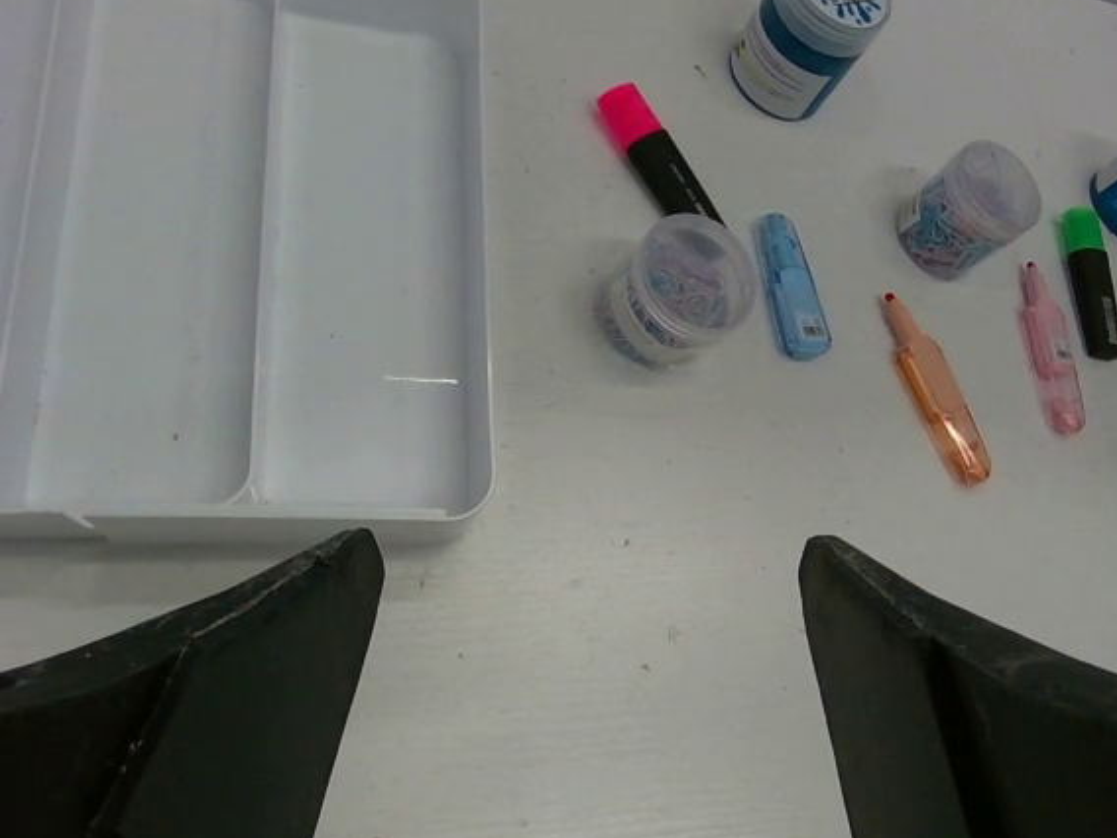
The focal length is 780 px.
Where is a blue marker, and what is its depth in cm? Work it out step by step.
Pixel: (807, 339)
Edges: (768, 294), (813, 280)
Size in the image = sqrt((813 - 768)^2 + (294 - 280)^2) = 47 px
Physical size: about 2.6 cm
Distance from the camera = focal length * physical size / size in the image = 780 * 2.6 / 47 = 43.1 cm
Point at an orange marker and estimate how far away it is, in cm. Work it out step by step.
Pixel: (919, 359)
Edges: (888, 293), (979, 483)
Size in the image = sqrt((979 - 888)^2 + (483 - 293)^2) = 211 px
Physical size: about 11.8 cm
Distance from the camera = focal length * physical size / size in the image = 780 * 11.8 / 211 = 43.6 cm
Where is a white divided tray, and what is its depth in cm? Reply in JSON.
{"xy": [246, 359], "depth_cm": 31.5}
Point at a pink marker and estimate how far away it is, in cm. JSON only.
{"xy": [1043, 317], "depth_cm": 47.1}
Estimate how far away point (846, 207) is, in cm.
46.0
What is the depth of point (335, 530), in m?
0.286
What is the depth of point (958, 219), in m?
0.430
